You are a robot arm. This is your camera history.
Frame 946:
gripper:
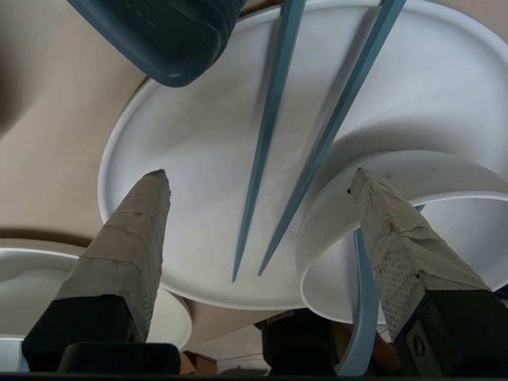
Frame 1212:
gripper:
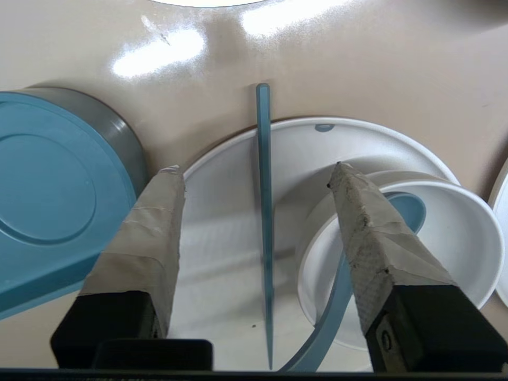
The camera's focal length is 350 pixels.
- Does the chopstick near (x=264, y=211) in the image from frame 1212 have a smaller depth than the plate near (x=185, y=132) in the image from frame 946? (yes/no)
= no
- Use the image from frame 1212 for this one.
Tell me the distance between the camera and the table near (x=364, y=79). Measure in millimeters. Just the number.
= 223
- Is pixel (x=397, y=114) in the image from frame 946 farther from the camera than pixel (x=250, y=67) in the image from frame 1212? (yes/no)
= no
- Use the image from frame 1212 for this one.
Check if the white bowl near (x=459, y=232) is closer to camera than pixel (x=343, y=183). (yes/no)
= no
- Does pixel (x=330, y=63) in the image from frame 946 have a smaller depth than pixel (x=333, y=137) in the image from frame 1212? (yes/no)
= yes
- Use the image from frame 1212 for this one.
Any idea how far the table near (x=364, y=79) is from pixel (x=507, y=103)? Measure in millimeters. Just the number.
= 98
